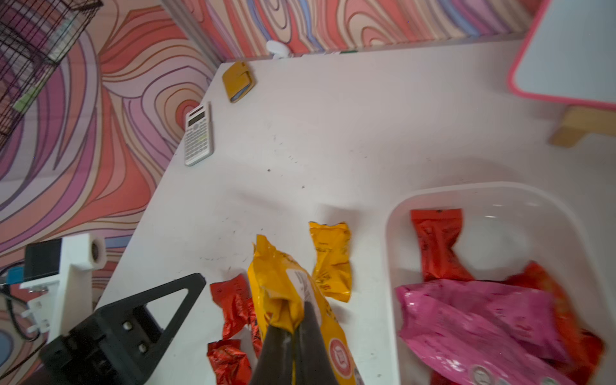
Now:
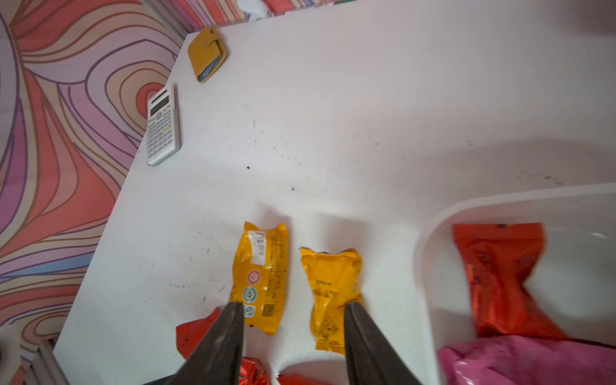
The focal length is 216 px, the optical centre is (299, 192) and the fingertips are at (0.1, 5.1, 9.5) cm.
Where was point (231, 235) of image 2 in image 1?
[253, 221]
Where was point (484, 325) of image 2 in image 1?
[427, 275]
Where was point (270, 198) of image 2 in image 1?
[285, 193]
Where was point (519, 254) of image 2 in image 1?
[448, 228]
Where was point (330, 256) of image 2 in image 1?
[329, 228]
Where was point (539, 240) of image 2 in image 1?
[460, 218]
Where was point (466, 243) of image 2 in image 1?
[418, 222]
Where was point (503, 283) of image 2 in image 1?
[438, 246]
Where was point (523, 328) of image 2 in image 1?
[449, 274]
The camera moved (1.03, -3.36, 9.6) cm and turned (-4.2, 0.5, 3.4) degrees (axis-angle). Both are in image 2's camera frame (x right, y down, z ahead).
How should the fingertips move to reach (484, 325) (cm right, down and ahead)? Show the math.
In image 1: (427, 275)
Lens distortion: small
Without the rotation = (427, 275) rotated by (4.2, -0.5, -3.4) degrees = (426, 250)
Parallax in y = 250 − 325 = -75 px
Pixels from centre = 250 − 192 = 58 px
Depth = (focal length × move down − pixels from centre × move ahead) / parallax = (216 × (-3.36) − 58 × 9.6) / (-75) = (-725.76 − 556.8) / (-75) = -1282.56 / (-75) = 17.1 cm
Right of the camera ≈ 14.8 cm
Down from the camera ≈ 9.9 cm
Offset = (right, down, depth) − fingertips = (14.8, 9.9, 17.1) − (0.1, 5.1, 9.5) = (14.7, 4.8, 7.6) cm
Between the fingers? no
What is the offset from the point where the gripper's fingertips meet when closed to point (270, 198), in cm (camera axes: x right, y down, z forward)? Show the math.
In image 1: (285, 193)
Lens distortion: small
Without the rotation = (285, 193) rotated by (4.2, -0.5, -3.4) degrees = (283, 178)
Parallax in y = 178 − 198 = -20 px
Pixels from centre = 178 − 192 = -14 px
Depth = (focal length × move down − pixels from centre × move ahead) / parallax = (216 × (-3.36) − (-14) × 9.6) / (-20) = (-725.76 − (-134.4)) / (-20) = -591.36 / (-20) = 29.6 cm
Right of the camera = (x − centre x) × depth / focal length = (270 − 299) × 29.6 / 216 = -4.0 cm
Down from the camera = (y − centre y) × depth / focal length = (198 − 192) × 29.6 / 216 = 0.8 cm
Offset = (right, down, depth) − fingertips = (-4.0, 0.8, 29.6) − (0.1, 5.1, 9.5) = (-4.1, -4.3, 20.1) cm
Between the fingers? no
